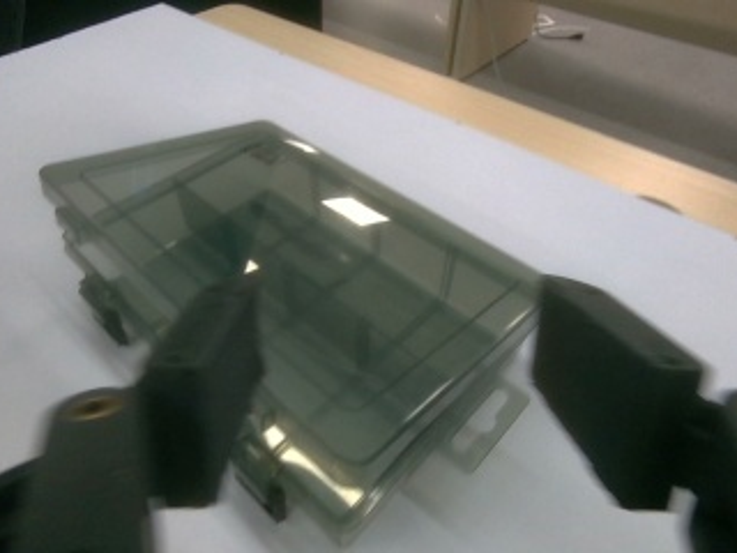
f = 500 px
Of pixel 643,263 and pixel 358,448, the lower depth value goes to pixel 358,448.
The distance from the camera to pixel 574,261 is 12 inches.
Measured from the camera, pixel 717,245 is 12 inches away.
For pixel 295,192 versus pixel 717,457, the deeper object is pixel 295,192.
